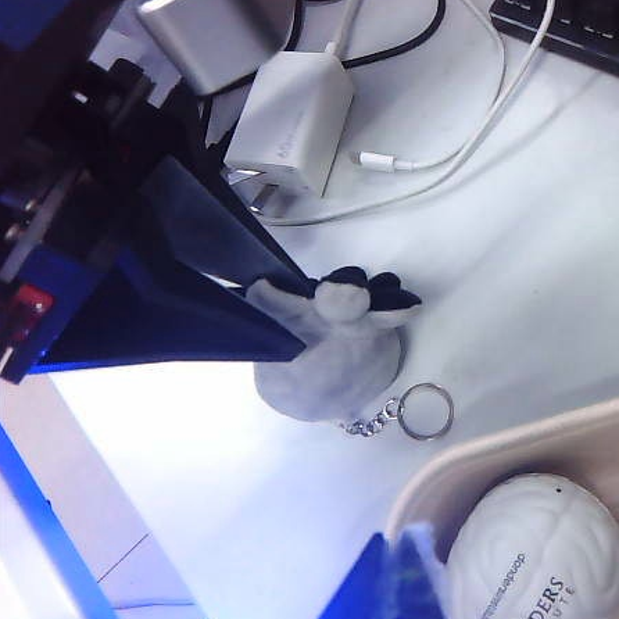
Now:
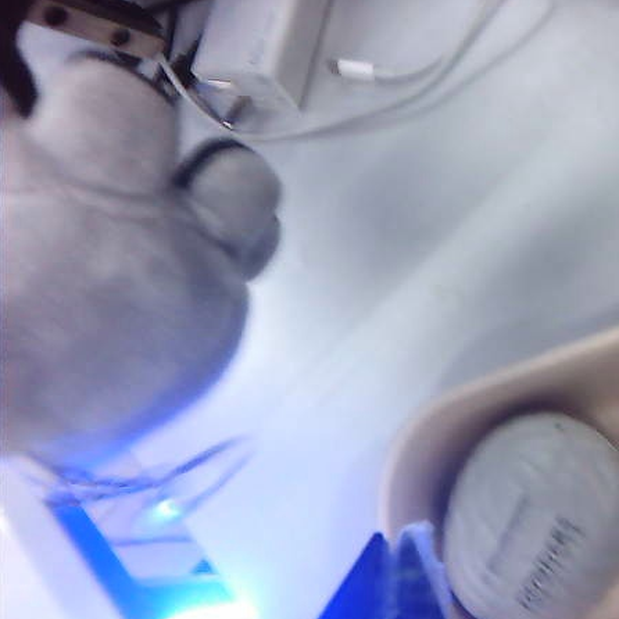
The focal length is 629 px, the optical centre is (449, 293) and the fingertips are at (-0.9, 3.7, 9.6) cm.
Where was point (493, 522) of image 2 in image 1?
[489, 579]
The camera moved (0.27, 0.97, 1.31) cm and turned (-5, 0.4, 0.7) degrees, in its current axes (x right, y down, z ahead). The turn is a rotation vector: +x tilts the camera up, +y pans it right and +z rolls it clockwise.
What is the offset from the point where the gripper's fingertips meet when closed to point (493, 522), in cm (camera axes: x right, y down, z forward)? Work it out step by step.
Same point in image 1: (489, 579)
Lens distortion: too large to triangulate
Depth by eye ≈ 19.3 cm
Right of the camera = (x - centre x) · depth / focal length = (493 - 449) · 19.3 / 629 = 1.4 cm
Down from the camera = (y - centre y) · depth / focal length = (522 - 293) · 19.3 / 629 = 7.0 cm
From the fingertips = (right, down, depth) - fingertips = (1.4, 7.0, 19.3) - (-0.9, 3.7, 9.6) = (2.3, 3.3, 9.7) cm
Is that point where the fingertips would close? no
